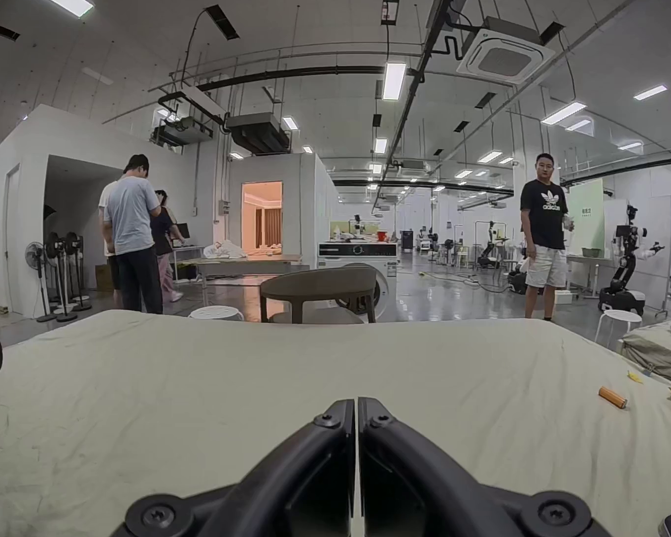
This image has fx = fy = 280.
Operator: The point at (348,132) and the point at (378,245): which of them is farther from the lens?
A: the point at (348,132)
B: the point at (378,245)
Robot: A
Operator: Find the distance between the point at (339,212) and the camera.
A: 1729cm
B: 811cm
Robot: B
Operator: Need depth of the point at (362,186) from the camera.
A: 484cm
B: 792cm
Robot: B
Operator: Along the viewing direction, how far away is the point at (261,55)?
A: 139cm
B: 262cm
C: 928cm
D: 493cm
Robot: D
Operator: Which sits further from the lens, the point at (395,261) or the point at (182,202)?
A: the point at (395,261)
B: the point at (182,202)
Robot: B
